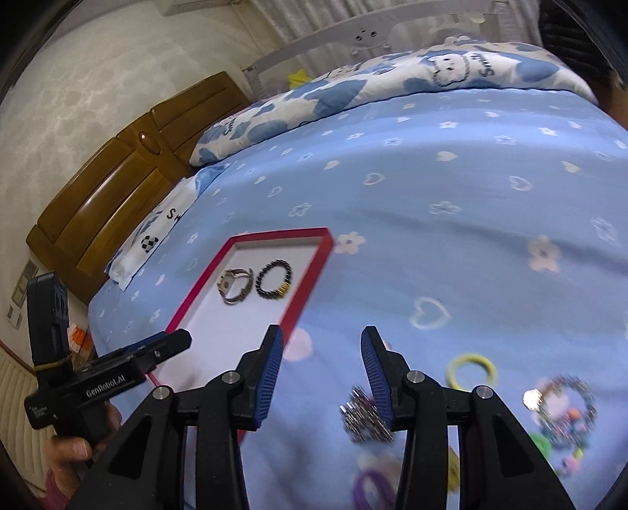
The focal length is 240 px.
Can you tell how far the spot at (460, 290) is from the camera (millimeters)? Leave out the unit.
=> 205
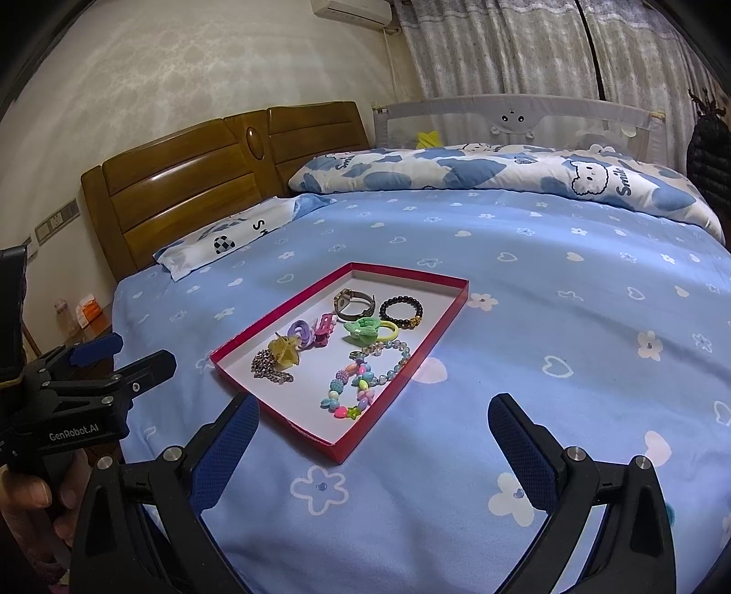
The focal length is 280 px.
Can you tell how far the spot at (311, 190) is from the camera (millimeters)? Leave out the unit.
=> 1294
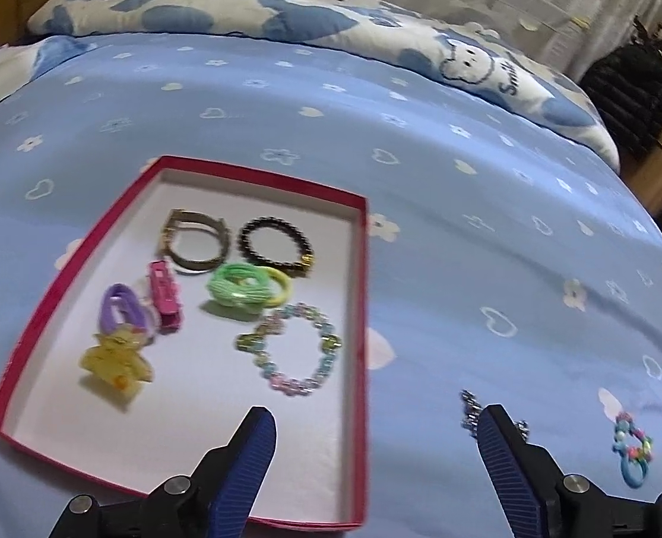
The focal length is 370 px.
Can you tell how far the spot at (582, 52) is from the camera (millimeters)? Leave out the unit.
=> 1656
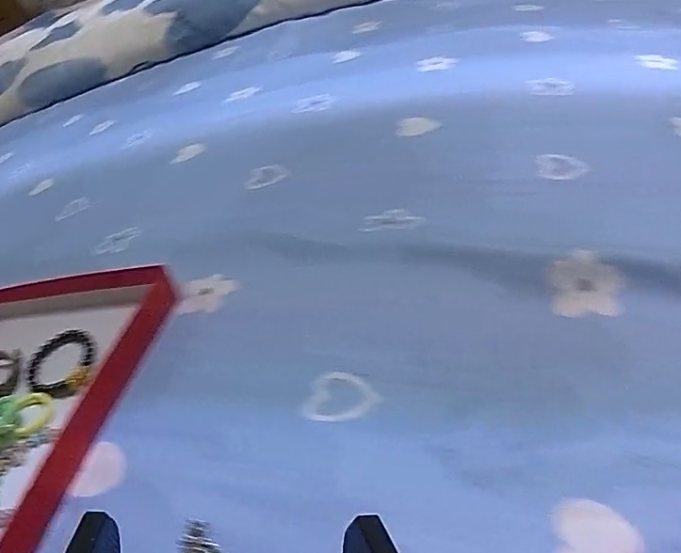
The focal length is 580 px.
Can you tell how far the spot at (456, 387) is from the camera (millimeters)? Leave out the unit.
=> 272
